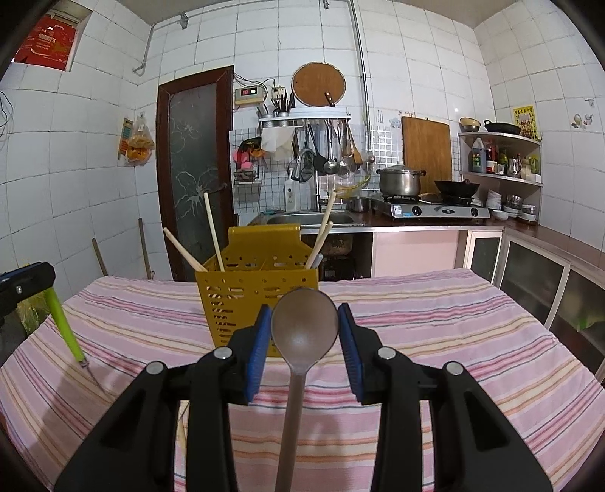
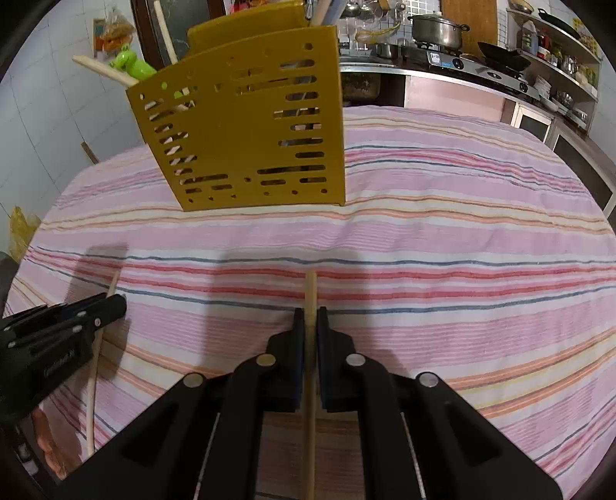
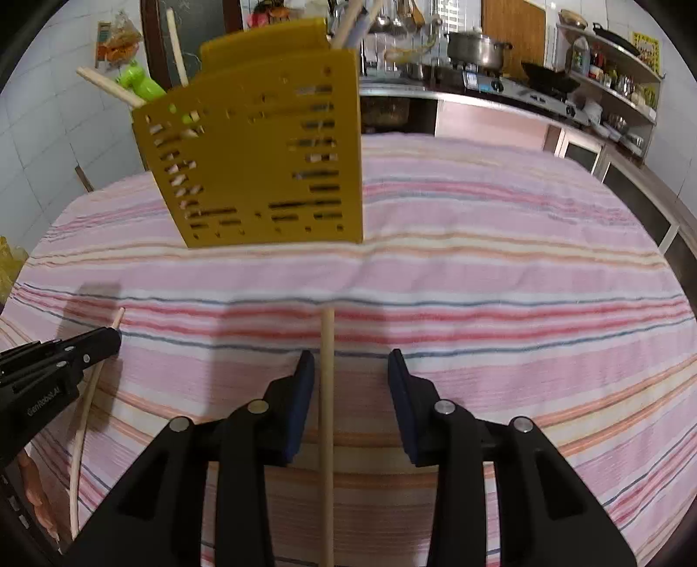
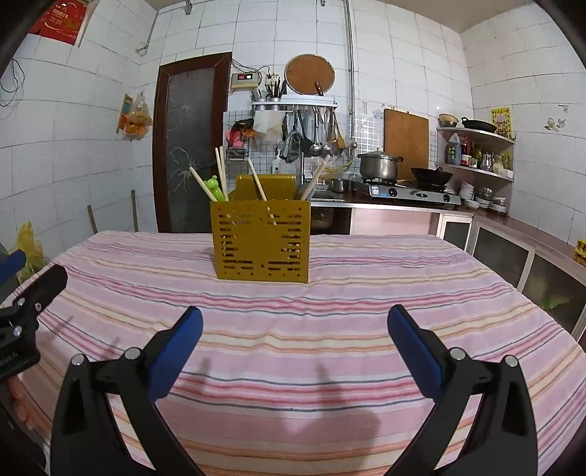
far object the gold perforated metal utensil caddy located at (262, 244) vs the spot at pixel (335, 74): spot at pixel (335, 74)
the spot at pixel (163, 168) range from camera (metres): 1.550
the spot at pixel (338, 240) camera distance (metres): 0.514
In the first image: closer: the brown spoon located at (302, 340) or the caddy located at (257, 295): brown spoon
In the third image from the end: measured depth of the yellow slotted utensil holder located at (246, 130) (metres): 0.139
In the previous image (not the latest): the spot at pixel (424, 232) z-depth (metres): 0.190
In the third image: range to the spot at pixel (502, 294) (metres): 0.151
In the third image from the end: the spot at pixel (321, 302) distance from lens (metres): 0.129
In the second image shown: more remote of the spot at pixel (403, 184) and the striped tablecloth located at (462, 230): spot at pixel (403, 184)
